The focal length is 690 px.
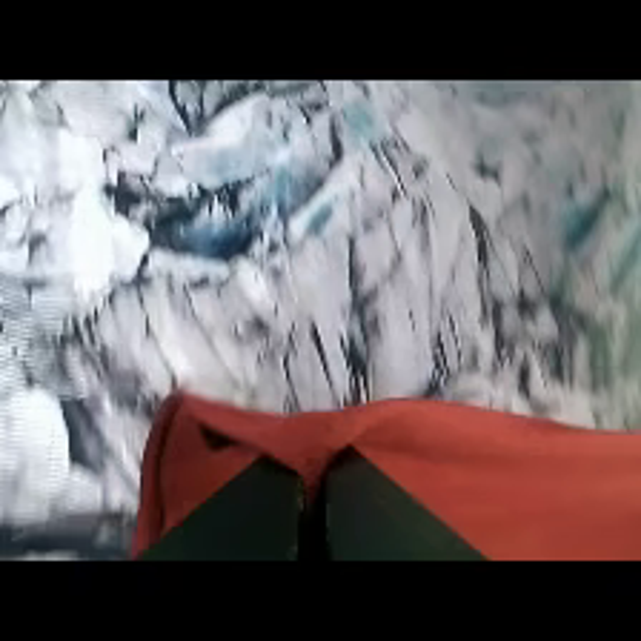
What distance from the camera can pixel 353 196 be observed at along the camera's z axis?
0.30 m

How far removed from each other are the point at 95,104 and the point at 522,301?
231mm

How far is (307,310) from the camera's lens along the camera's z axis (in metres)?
0.29

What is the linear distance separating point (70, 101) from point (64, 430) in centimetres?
11.3

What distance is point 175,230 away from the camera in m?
0.26

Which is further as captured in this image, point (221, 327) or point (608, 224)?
point (608, 224)

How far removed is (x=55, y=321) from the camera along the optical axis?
0.773ft

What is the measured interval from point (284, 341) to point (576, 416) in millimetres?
198

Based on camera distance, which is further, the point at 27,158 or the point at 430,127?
the point at 430,127

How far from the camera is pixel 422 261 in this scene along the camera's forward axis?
0.32m

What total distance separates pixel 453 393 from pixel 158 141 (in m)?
0.18

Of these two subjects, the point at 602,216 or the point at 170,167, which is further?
the point at 602,216

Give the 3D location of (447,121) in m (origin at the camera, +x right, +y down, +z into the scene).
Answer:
(0.070, -0.100, 0.325)

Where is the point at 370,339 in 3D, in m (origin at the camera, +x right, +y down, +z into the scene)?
(0.032, 0.003, 0.308)

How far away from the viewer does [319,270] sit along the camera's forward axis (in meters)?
0.29

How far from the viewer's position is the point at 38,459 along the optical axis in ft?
0.77

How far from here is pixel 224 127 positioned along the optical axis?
0.27 meters

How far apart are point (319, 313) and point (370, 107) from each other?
9.4 centimetres

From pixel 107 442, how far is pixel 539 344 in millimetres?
234

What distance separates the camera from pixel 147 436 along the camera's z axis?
0.831ft

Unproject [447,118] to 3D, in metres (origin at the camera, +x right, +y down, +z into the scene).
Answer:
(0.070, -0.101, 0.325)
